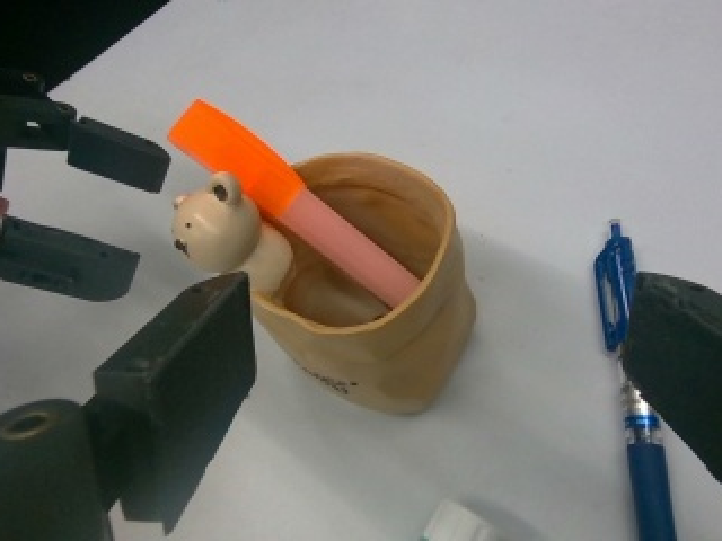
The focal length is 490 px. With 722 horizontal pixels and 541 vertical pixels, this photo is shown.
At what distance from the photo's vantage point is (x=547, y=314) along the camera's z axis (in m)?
0.20

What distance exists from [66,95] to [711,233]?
0.48 metres

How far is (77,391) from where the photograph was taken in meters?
0.25

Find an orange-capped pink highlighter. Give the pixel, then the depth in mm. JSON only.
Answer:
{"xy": [289, 204], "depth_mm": 156}

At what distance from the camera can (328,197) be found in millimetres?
188

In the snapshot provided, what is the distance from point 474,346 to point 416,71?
0.20 m

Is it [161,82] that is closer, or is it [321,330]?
[321,330]

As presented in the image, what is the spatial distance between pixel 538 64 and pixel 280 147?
0.17 m

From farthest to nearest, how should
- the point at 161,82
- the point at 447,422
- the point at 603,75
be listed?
1. the point at 161,82
2. the point at 603,75
3. the point at 447,422

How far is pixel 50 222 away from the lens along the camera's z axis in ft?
1.11

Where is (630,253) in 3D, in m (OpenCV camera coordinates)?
(0.112, -0.007, 0.196)

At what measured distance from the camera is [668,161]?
0.730ft

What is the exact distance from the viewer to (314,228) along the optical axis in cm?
16.1

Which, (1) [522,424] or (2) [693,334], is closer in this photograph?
(2) [693,334]

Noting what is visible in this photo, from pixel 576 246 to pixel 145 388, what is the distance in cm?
19.6

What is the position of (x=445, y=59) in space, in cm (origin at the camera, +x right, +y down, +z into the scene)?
(5.5, -13.6, 31.3)

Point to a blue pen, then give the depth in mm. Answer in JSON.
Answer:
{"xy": [648, 474], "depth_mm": 152}

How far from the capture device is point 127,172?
0.24 m

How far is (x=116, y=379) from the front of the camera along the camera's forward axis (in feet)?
0.21
